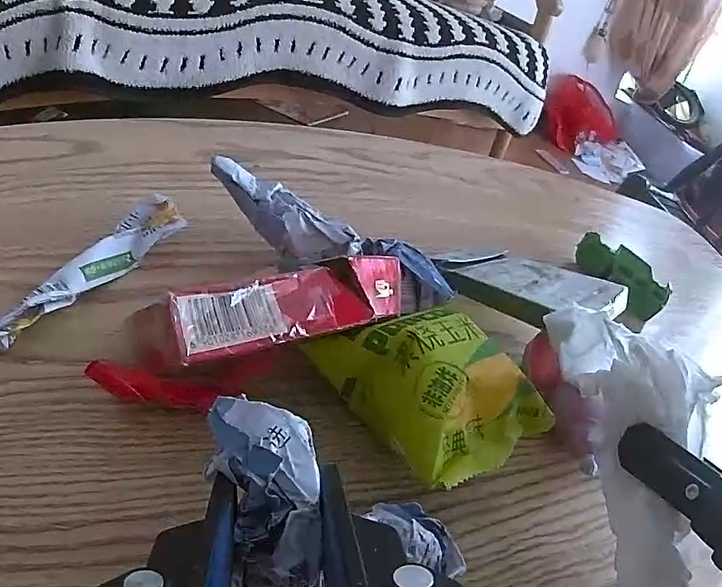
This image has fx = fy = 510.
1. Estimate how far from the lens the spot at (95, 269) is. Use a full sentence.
The depth of the spot at (95, 269) is 0.202 m.
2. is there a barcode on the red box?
yes, there is
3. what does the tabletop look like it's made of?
wood
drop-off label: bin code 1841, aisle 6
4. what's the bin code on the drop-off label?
1841
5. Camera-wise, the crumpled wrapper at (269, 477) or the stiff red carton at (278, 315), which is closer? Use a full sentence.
Out of the crumpled wrapper at (269, 477) and the stiff red carton at (278, 315), closest to the camera is the crumpled wrapper.
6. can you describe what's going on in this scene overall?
a pile of rubbish and small items is spread over a table, including boxes, a bright green-yellow snack bag and crumpled paper. dark gripper fingers at the bottom are around a crumpled piece of printed paper. behind the table there's a black and white patterned cover and a red plastic bag.
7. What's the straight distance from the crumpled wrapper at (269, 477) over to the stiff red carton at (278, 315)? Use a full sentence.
Measured point to point, the crumpled wrapper at (269, 477) and the stiff red carton at (278, 315) are 0.068 m apart.
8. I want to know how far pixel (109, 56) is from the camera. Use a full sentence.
From the viewpoint of this photo, pixel (109, 56) is 0.671 m away.
